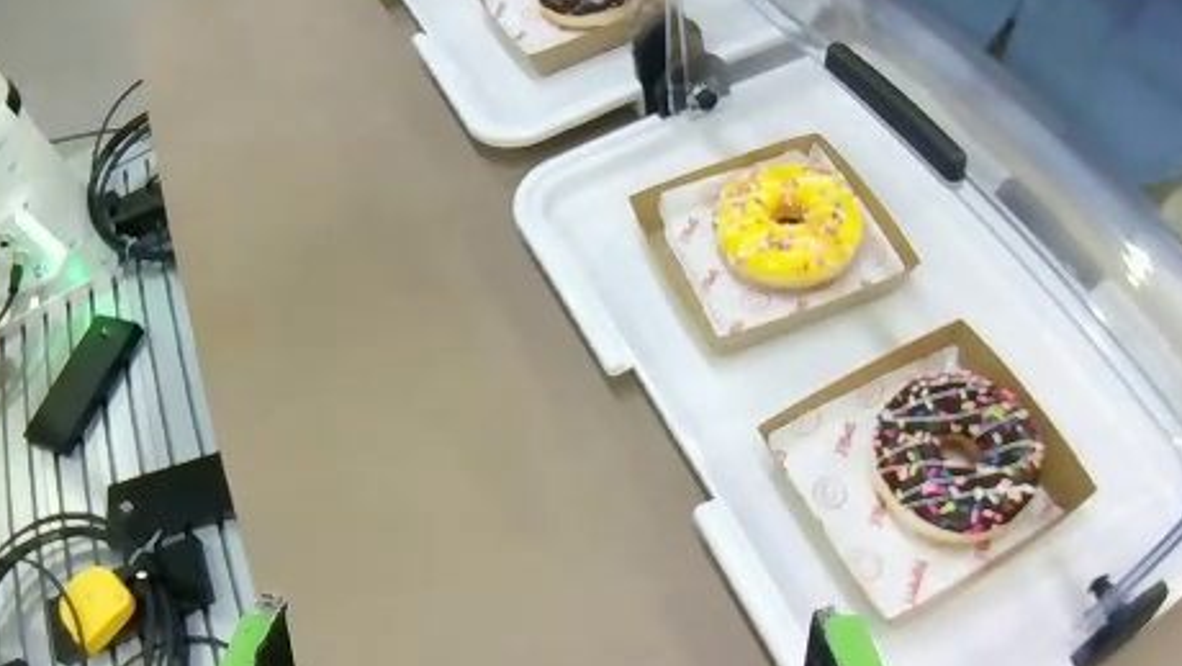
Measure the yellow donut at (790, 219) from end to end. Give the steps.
Physical size ~ 9.2 cm
Opposite edges: (715, 227), (862, 227)
Apparent size = 862 - 715 = 147 px
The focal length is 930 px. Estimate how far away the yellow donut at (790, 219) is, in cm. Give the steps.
Depth = focal length * physical size / apparent size = 930 * 9.2 / 147 = 58.2 cm
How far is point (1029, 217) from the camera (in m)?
0.33
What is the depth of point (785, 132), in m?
0.63
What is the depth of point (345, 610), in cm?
50.8
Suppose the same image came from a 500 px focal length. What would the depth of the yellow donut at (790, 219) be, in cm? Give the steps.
Depth = focal length * physical size / apparent size = 500 * 9.2 / 147 = 31.3 cm
